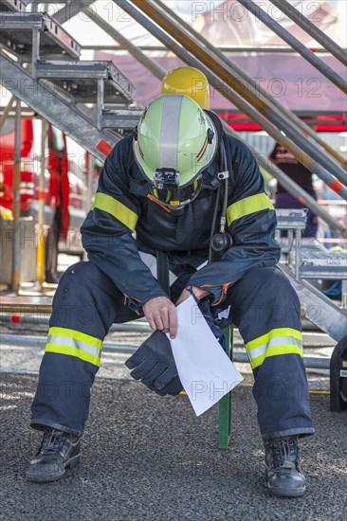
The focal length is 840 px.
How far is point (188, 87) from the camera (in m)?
3.930
